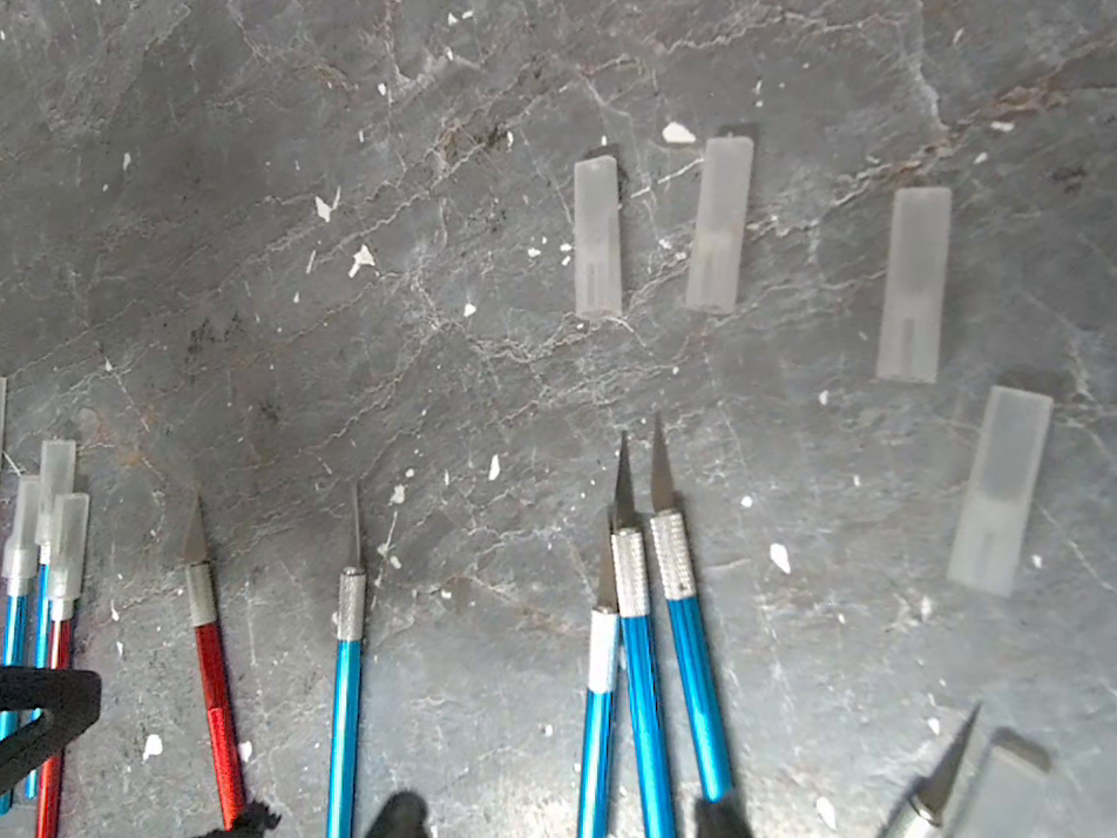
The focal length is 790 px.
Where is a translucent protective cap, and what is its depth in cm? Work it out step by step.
Position in the image: (926, 202)
Edges: (905, 380), (925, 188)
Size in the image = sqrt((925 - 905)^2 + (380 - 188)^2) = 193 px
Physical size ≈ 4.1 cm
Distance = focal length * physical size / size in the image = 790 * 4.1 / 193 = 16.8 cm
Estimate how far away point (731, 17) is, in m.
0.203
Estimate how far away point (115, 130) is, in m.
0.323
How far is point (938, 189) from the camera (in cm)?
17.6
